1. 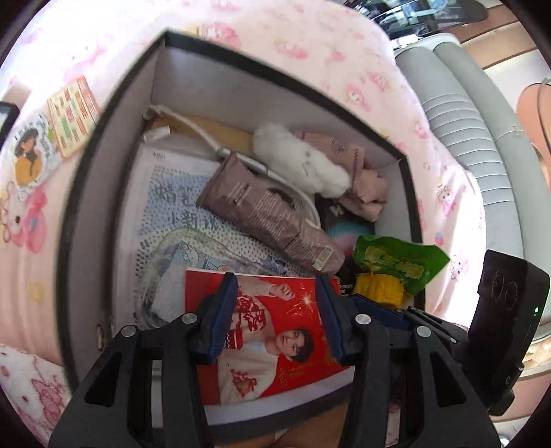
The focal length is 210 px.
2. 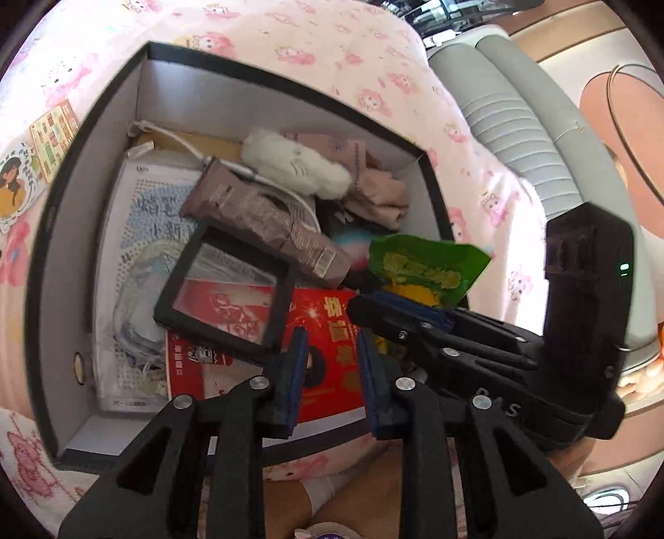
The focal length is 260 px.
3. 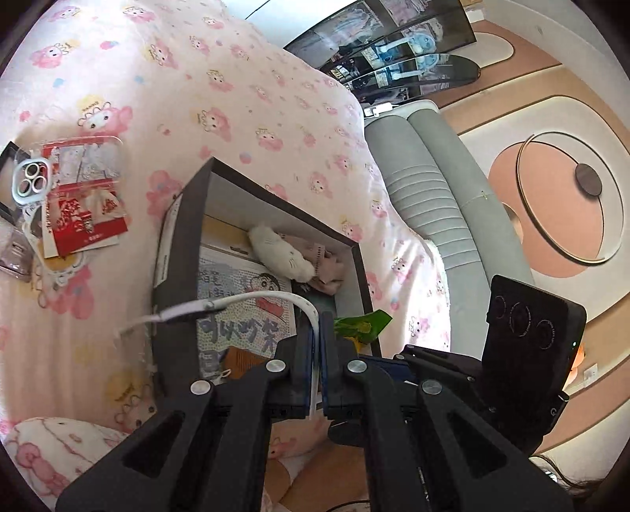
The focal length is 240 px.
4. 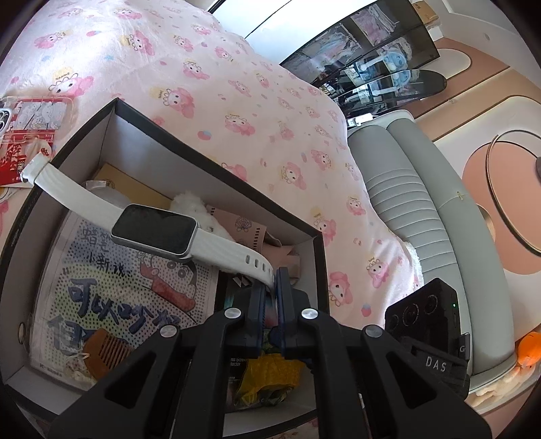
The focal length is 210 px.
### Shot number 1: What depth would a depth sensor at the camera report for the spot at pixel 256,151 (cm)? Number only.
20.4

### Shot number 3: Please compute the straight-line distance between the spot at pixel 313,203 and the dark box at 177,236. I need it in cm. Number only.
38.5

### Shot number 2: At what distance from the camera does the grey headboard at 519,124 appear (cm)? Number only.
58.1

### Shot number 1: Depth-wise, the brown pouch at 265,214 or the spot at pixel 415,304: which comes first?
brown pouch at 265,214

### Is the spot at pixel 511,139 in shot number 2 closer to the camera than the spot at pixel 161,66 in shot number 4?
No.

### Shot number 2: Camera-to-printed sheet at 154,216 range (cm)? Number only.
14.0

